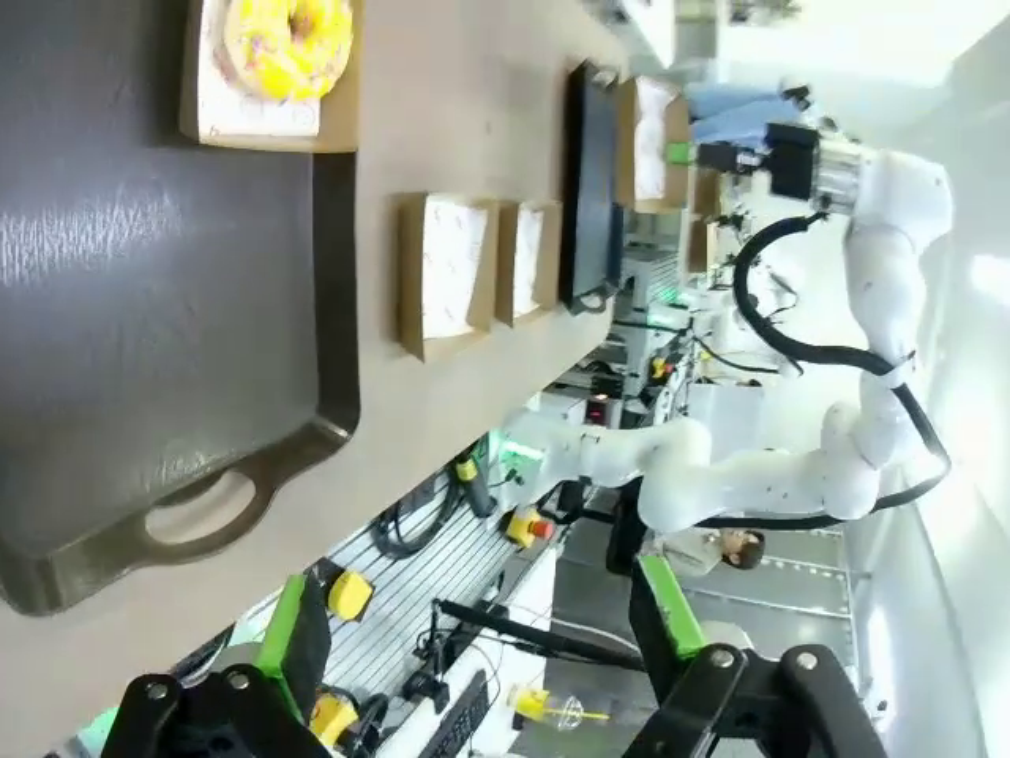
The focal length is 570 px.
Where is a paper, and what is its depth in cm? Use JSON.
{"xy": [453, 228], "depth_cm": 54.6}
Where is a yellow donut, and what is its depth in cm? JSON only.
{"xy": [289, 46], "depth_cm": 26.9}
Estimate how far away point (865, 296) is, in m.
0.565
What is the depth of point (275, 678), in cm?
9.1
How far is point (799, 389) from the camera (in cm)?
393.2
